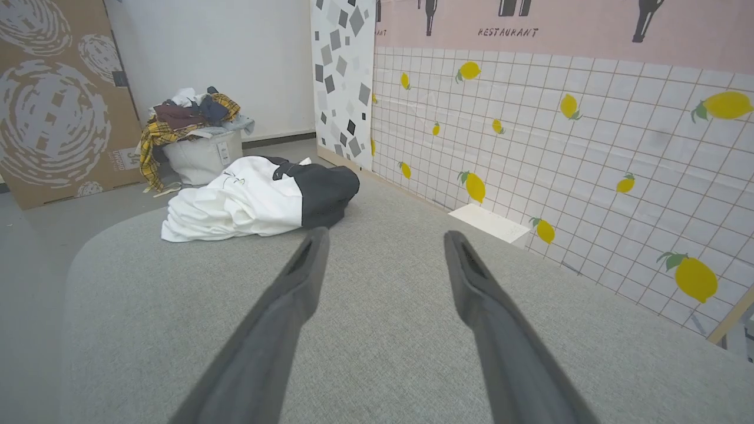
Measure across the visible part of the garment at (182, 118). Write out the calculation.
Real size ≈ 19.9 cm
Opposite edges: (155, 111), (199, 123)
Size in the image = √((199 − 155)² + (123 − 111)²) = 46 px
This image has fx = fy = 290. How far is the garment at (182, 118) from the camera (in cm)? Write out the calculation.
Distance = focal length × real size ÷ size in the image = 290 × 19.9 ÷ 46 = 125.5 cm
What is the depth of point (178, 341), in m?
0.253
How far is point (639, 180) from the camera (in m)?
0.615
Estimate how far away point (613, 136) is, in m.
0.631
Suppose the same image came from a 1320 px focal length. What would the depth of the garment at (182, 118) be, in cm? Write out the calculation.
Distance = focal length × real size ÷ size in the image = 1320 × 19.9 ÷ 46 = 571.0 cm
